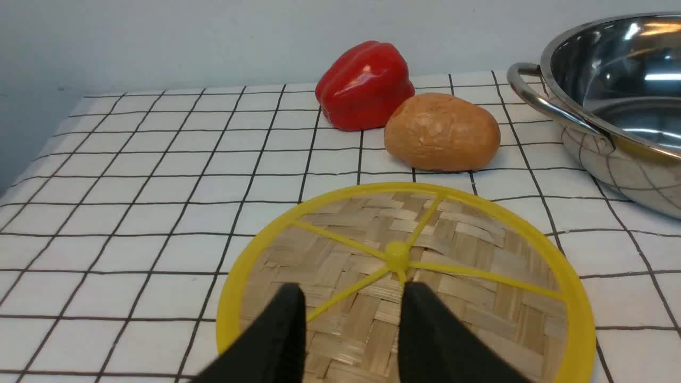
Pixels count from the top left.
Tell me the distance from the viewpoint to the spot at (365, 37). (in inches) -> 21.0 in
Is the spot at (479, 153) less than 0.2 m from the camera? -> No
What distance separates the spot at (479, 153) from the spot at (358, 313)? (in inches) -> 7.1 in
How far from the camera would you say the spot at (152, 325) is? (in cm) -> 30.1 cm
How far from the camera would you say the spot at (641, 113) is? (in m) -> 0.446 m
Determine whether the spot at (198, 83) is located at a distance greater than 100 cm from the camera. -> No
